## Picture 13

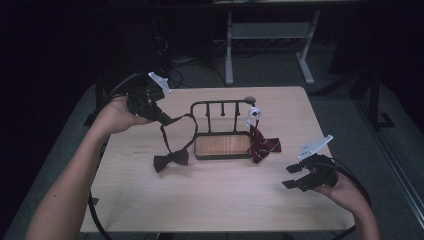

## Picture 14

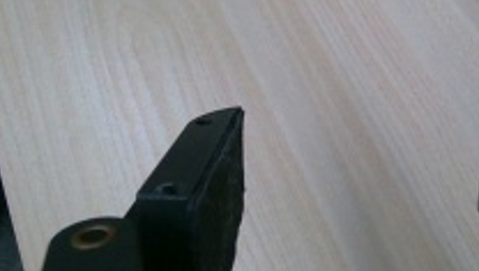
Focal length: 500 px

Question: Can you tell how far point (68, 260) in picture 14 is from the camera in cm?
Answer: 6.9 centimeters.

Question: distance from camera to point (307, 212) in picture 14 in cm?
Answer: 17.7 centimeters.

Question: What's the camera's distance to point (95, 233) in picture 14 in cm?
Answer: 7.4 centimeters.

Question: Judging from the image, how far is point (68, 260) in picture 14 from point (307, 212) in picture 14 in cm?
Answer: 11.8 centimeters.

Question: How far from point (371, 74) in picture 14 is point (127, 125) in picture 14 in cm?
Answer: 9.7 centimeters.

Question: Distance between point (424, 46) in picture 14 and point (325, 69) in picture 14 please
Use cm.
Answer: 3.9 centimeters.

